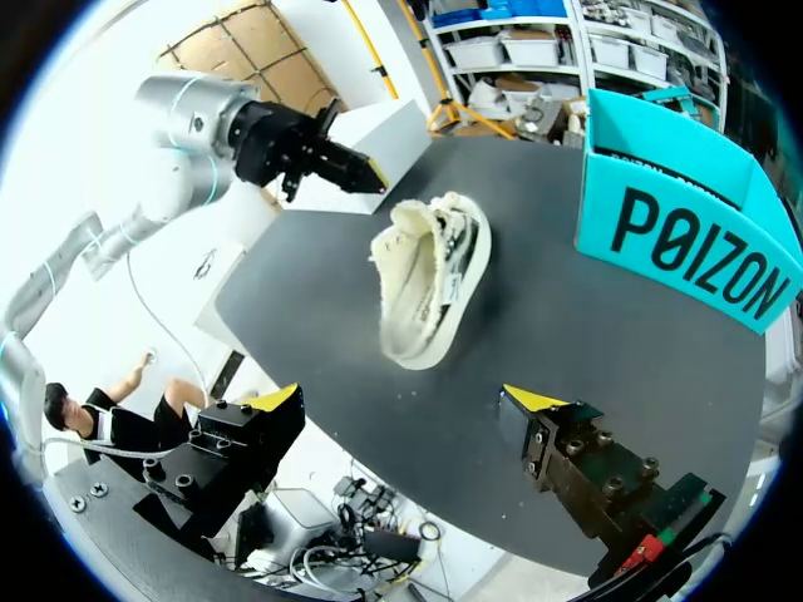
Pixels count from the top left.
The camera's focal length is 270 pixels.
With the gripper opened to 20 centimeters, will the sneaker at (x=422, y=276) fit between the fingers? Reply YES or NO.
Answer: YES
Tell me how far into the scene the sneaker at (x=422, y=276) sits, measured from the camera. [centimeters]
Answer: 33.0
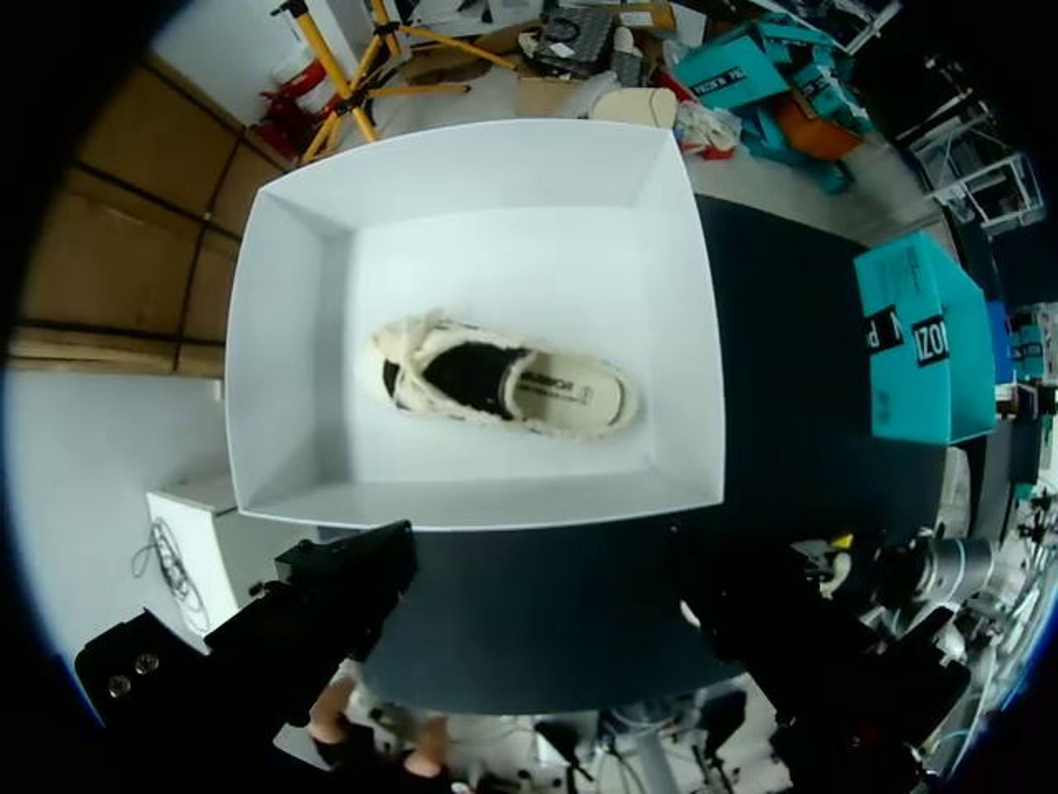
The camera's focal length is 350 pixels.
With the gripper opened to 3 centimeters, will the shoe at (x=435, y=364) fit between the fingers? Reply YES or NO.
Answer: NO
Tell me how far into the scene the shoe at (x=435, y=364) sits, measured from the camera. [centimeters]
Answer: 28.2
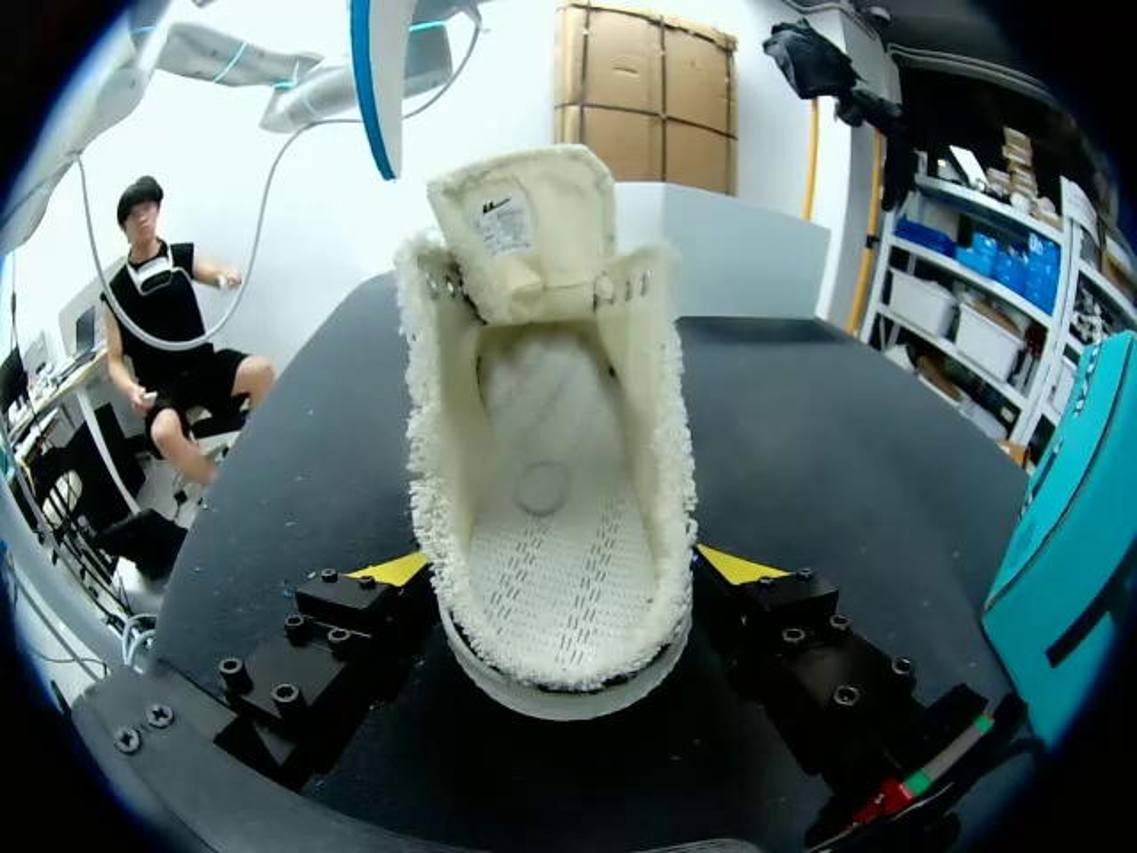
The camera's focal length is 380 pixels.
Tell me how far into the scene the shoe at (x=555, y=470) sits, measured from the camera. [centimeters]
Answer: 15.1
